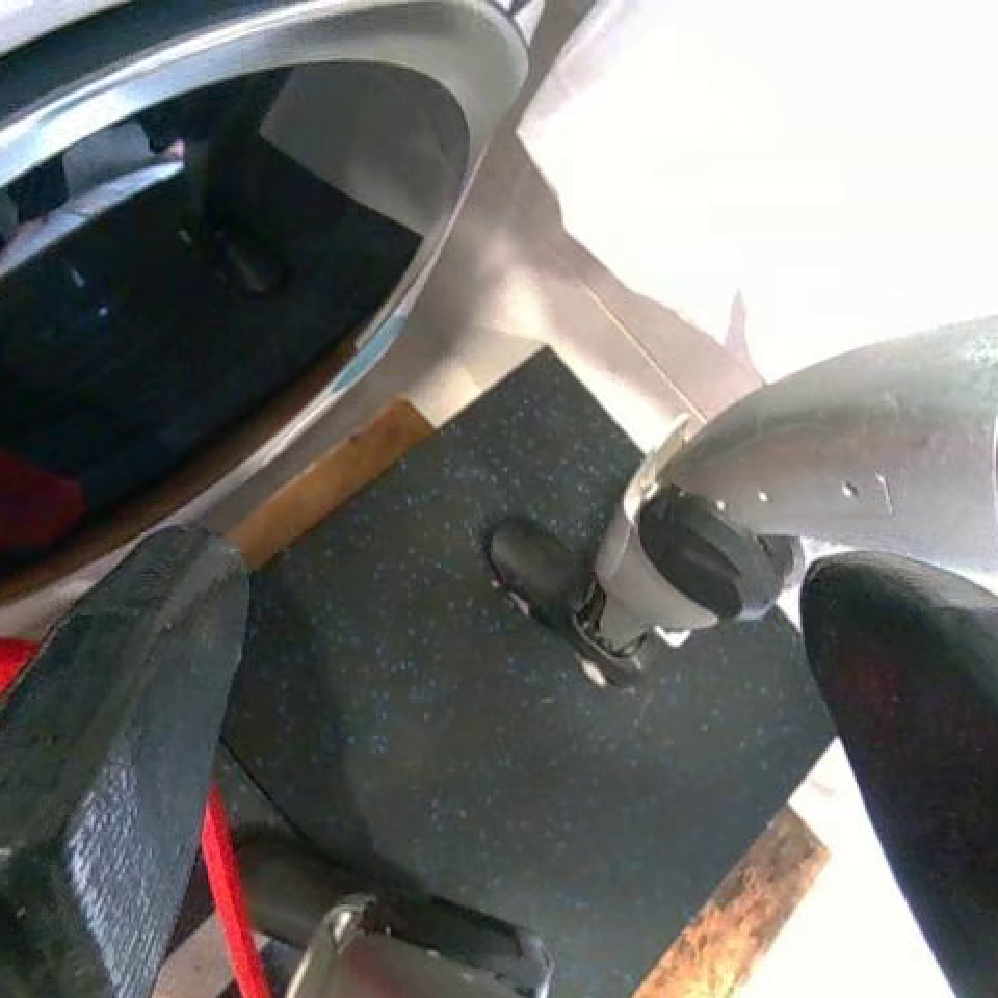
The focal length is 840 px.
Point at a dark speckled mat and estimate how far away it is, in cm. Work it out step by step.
Location: (483, 685)
Opposite edges: (347, 503), (700, 907)
Apparent span = sqrt((700 - 347)^2 + (907 - 503)^2) = 536 px
Actual span ≈ 47.2 cm
Depth = focal length * actual span / apparent span = 840 * 47.2 / 536 = 74.0 cm
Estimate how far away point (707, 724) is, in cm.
78.1
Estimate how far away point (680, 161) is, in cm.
44.1
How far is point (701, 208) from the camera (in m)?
0.45
